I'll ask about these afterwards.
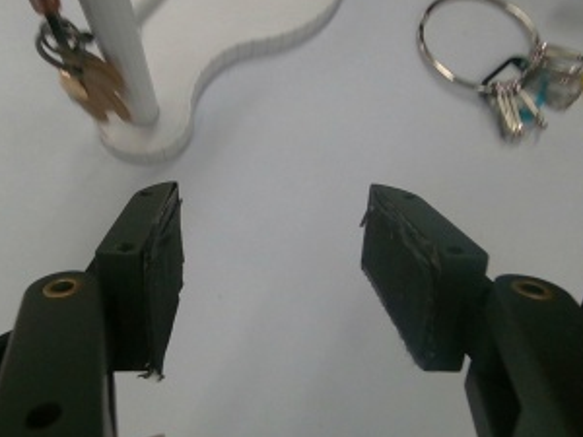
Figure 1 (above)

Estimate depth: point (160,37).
262 millimeters
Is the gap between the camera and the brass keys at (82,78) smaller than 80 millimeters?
no
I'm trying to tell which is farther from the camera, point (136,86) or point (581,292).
point (581,292)
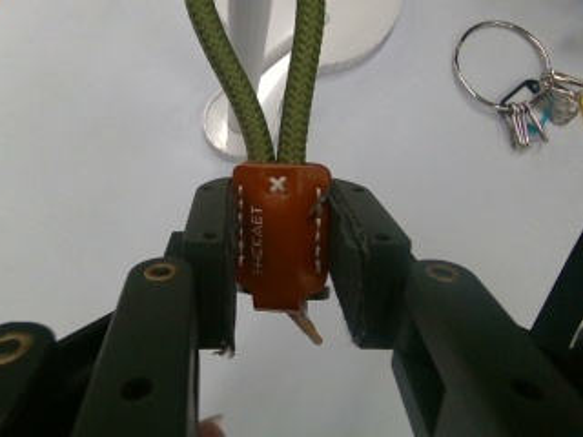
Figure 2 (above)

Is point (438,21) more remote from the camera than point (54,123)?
yes
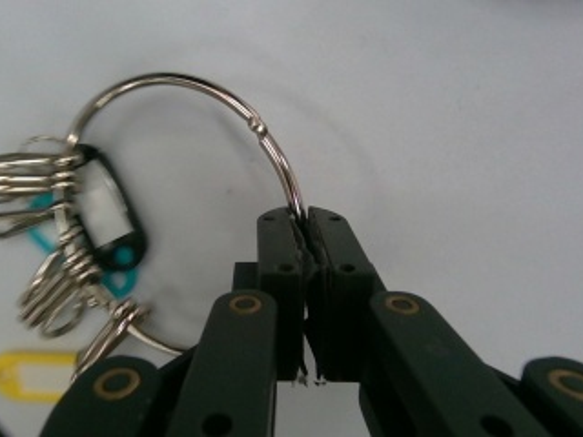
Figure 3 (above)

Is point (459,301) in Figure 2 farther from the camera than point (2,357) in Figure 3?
no
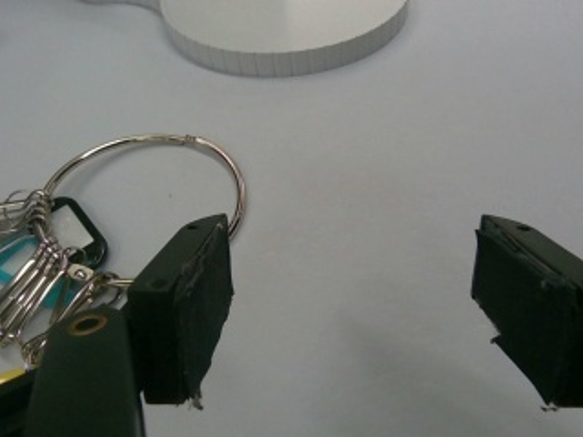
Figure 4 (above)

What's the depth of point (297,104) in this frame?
217 millimeters
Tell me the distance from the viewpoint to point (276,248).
166 millimeters
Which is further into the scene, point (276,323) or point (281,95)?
point (281,95)
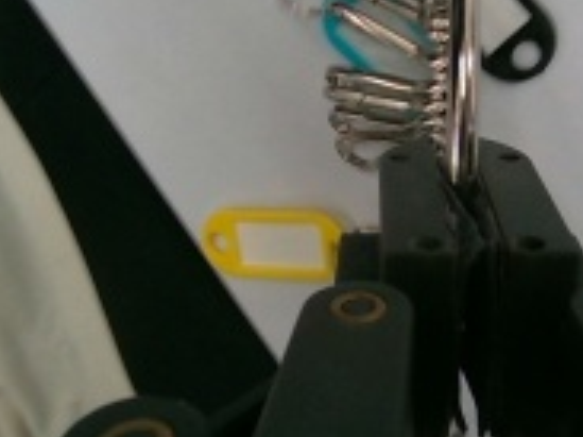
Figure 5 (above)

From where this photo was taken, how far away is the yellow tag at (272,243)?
215 millimeters
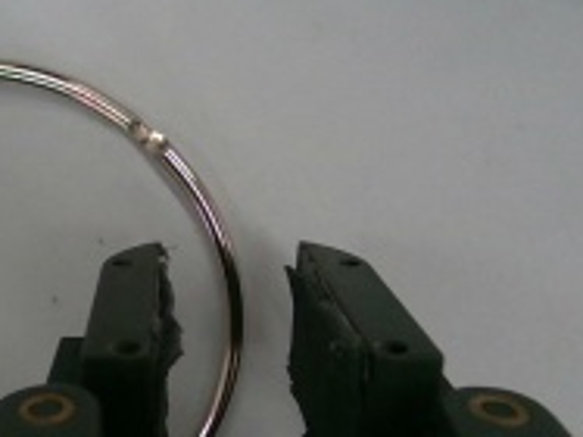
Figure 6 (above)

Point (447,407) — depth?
72 millimeters
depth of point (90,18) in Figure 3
128 millimeters
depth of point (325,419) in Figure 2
292 millimeters
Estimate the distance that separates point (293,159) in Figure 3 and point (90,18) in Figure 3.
83 millimeters
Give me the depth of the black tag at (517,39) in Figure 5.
170 millimeters
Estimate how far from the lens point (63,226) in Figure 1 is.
229 millimeters
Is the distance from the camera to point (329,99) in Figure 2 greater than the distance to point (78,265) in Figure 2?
yes
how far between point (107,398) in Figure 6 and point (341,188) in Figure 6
65 millimeters
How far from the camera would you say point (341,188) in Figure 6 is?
123 millimeters
